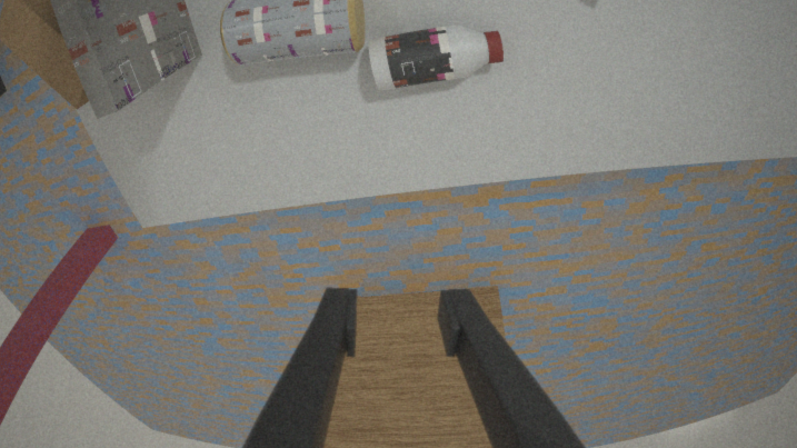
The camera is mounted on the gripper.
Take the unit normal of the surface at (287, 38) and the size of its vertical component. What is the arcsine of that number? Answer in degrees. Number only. 76
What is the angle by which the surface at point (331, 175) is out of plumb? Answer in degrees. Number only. 90
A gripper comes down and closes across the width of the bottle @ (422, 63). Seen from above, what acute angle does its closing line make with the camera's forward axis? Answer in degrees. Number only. 11
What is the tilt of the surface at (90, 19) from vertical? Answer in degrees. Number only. 0
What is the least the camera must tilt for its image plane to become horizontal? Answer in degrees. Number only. 39
